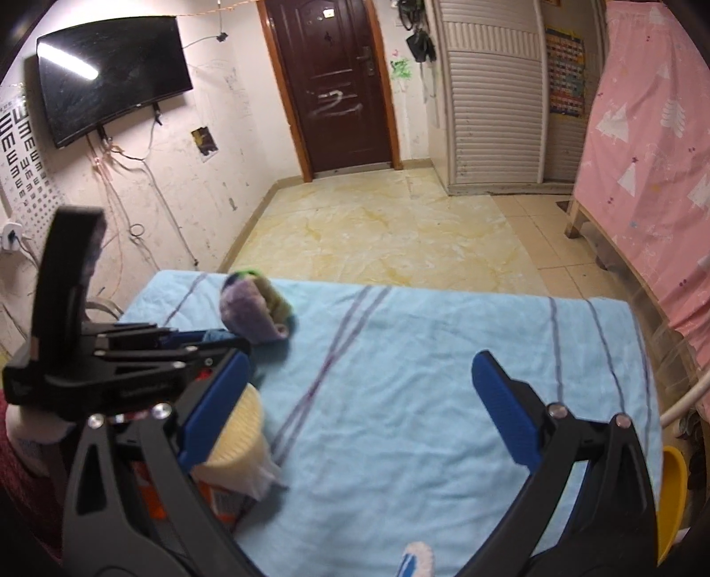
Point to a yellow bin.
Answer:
[670,501]

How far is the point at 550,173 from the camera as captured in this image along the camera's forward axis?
1627 millimetres

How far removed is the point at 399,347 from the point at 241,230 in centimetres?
192.0

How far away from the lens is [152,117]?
2.921 feet

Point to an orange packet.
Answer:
(222, 497)

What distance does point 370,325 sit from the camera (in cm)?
20.9

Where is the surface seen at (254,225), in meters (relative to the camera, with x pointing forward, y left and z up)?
(2.009, 0.826, 0.425)

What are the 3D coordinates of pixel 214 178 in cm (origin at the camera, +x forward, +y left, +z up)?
(151.0, 94.3, 65.7)

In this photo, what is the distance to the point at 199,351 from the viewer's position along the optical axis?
144 mm

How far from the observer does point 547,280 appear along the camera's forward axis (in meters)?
1.132

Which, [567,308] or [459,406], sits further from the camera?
[567,308]

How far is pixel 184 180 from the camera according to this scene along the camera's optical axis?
1218 millimetres

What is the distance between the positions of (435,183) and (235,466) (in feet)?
7.145

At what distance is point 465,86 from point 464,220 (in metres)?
0.880

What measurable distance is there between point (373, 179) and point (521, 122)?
1.304 m

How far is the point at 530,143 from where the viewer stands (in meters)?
1.468

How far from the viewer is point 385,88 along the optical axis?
181.8cm

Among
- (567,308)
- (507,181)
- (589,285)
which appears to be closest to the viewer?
(567,308)
